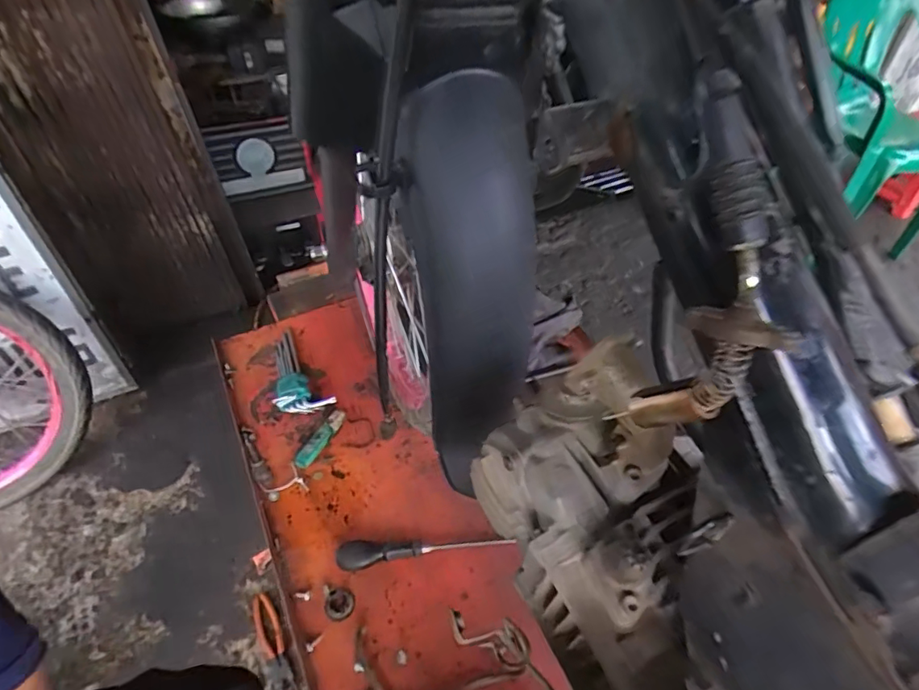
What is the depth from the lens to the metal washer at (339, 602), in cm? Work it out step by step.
Opposite edges: (339, 587), (339, 621)
Actual size across the line of sight ~ 4.1 cm
Size in the image = 621 - 587 = 34 px
Focal length ~ 510 px
Distance = focal length * actual size / size in the image = 510 * 4.1 / 34 = 61.5 cm
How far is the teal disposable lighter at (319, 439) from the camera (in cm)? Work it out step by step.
Opposite edges: (343, 411), (296, 467)
Actual size across the line of sight ~ 11.0 cm
Size in the image = sqrt((343 - 296)**2 + (467 - 411)**2) = 73 px
Distance = focal length * actual size / size in the image = 510 * 11.0 / 73 = 76.8 cm
